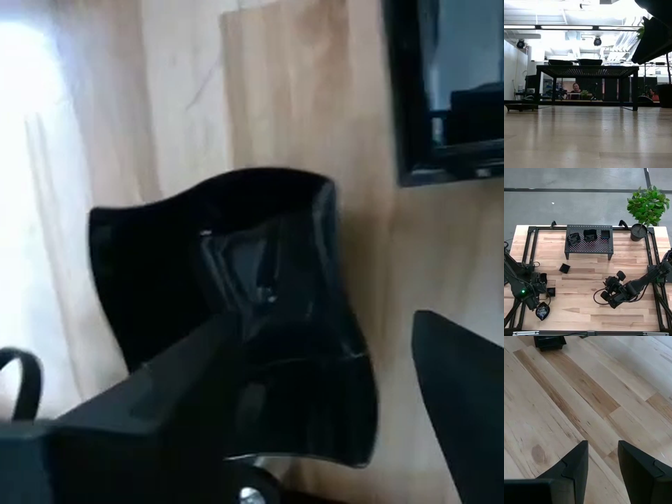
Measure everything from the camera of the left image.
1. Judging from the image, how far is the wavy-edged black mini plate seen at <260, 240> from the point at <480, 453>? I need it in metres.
0.079
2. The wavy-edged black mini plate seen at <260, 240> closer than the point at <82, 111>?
Yes.
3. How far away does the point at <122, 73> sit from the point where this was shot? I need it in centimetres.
17.2
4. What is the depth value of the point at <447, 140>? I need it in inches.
4.6
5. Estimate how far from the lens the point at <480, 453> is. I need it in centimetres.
7.2
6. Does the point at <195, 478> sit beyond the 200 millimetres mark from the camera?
No.
